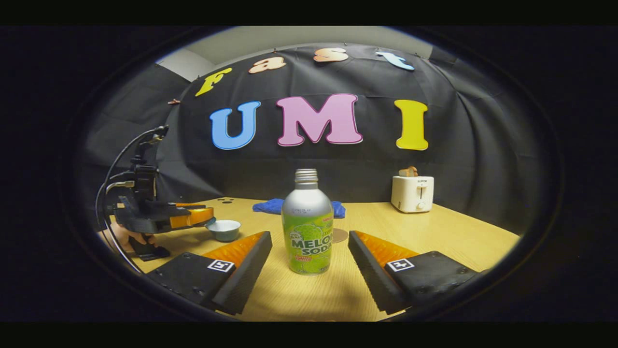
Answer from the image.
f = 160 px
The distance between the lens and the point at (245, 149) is 68.0 centimeters.
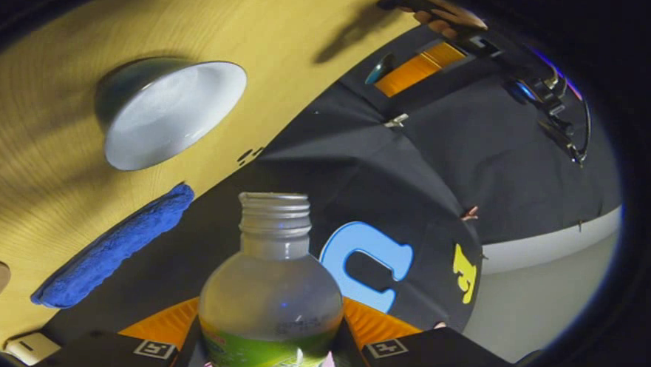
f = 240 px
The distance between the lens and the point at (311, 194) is 63.6 centimeters.
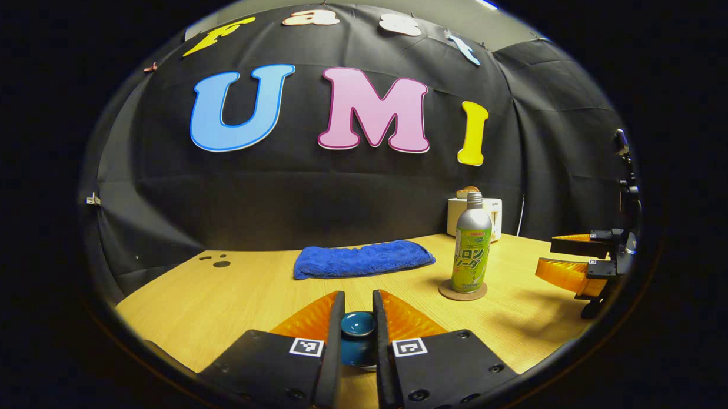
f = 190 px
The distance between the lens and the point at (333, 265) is 41.6 centimeters.
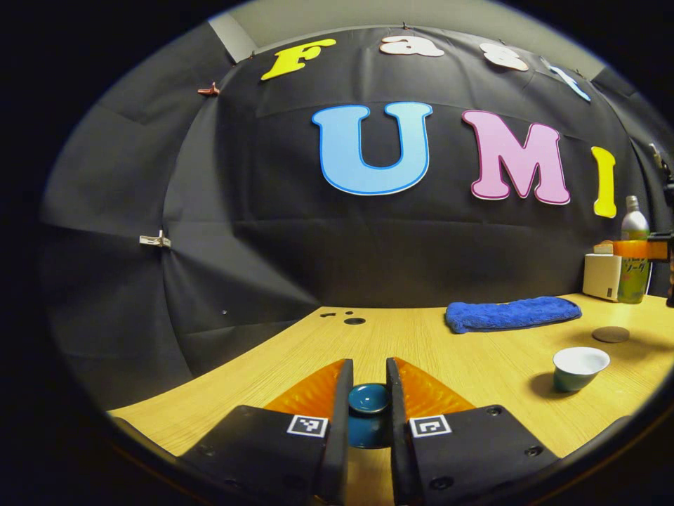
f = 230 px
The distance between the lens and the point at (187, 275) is 52.4 centimeters.
